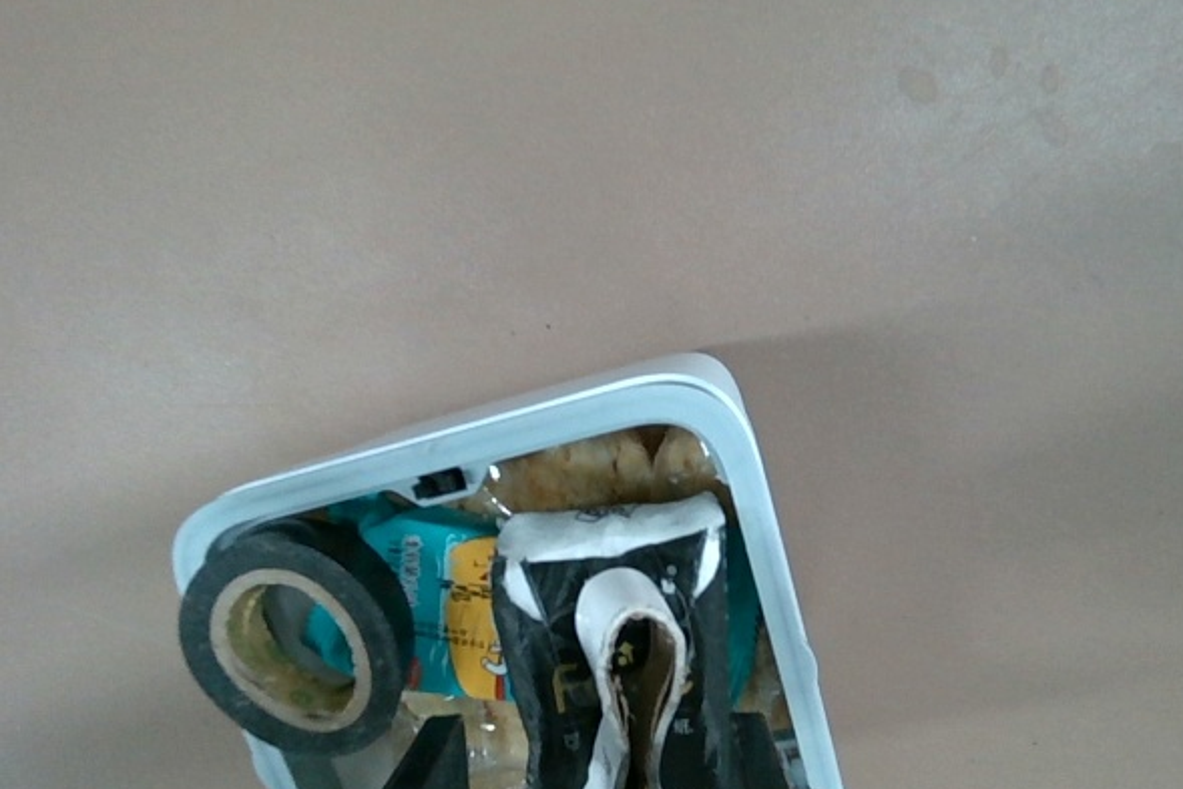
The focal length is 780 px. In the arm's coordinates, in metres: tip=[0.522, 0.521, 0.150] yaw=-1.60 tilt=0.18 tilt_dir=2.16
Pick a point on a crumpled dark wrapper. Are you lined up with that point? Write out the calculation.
Crumpled dark wrapper: pixel (549, 675)
Where the gripper would land: (596, 749)
Gap right in the picture ~ -0.010 m
Gap up in the picture ~ 0.015 m
Picture right, in the arm's axes = (cos(yaw), sin(yaw)) = (cos(-1.60), sin(-1.60)) = (-0.029, -1.000)
Picture up, in the arm's axes = (-sin(yaw), cos(yaw)) = (1.000, -0.029)
Move = gap right * picture right + gap up * picture up = -0.010 * (-0.029, -1.000) + 0.015 * (1.000, -0.029) = (0.015, 0.010) m
Target = tip + move = (0.522, 0.521) + (0.015, 0.010) = (0.537, 0.531) m
Distance to move = sqrt(0.015**2 + 0.010**2) = 0.018 m
Lined up (within 0.02 m)? 0.018 < 0.02, so yes
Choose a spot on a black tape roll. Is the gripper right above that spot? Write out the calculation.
Black tape roll: pixel (296, 637)
Where the gripper would land: (596, 749)
Gap right in the picture ~ -0.082 m
Gap up in the picture ~ 0.011 m
Picture right, in the arm's axes = (cos(yaw), sin(yaw)) = (cos(-1.60), sin(-1.60)) = (-0.029, -1.000)
Picture up, in the arm's axes = (-sin(yaw), cos(yaw)) = (1.000, -0.029)
Move = gap right * picture right + gap up * picture up = -0.082 * (-0.029, -1.000) + 0.011 * (1.000, -0.029) = (0.013, 0.082) m
Target = tip + move = (0.522, 0.521) + (0.013, 0.082) = (0.535, 0.603) m
Distance to move = sqrt(0.013**2 + 0.082**2) = 0.083 m
Lined up (within 0.02 m)? 0.083 >= 0.02, so no
